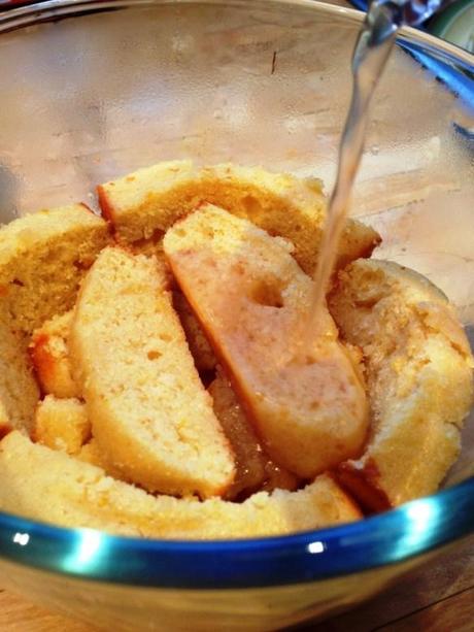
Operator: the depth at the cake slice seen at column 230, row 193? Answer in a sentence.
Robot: The z-distance from the camera to the cake slice seen at column 230, row 193 is 44.4cm.
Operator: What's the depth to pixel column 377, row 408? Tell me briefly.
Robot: The camera is separated from pixel column 377, row 408 by 38.9cm.
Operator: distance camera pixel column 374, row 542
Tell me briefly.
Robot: Pixel column 374, row 542 lies at roughly 29.2cm from the camera.
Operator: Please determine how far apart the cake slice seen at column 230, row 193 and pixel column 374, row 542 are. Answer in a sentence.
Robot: The distance of the cake slice seen at column 230, row 193 from pixel column 374, row 542 is about 18.7cm.
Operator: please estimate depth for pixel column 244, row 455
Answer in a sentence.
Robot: The camera sees pixel column 244, row 455 at a depth of 38.9cm.
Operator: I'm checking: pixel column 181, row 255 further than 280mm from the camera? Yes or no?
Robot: yes
